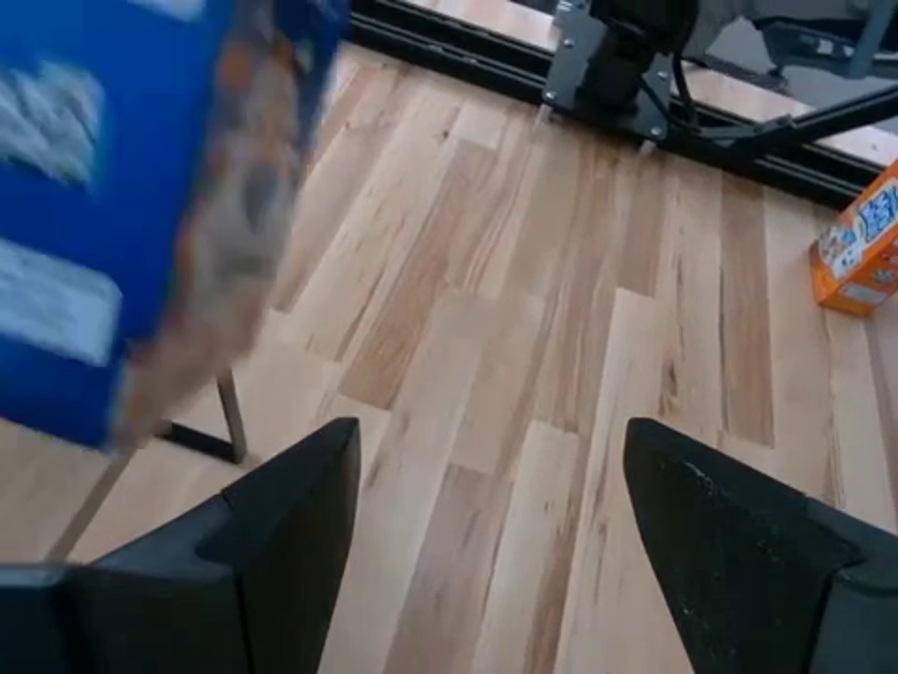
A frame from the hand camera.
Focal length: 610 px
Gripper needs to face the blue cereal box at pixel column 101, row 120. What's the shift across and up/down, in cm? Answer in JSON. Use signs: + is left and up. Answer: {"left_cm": 5.7, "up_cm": 5.6}
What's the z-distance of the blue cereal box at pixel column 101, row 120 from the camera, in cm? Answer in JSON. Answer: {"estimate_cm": 8.2}
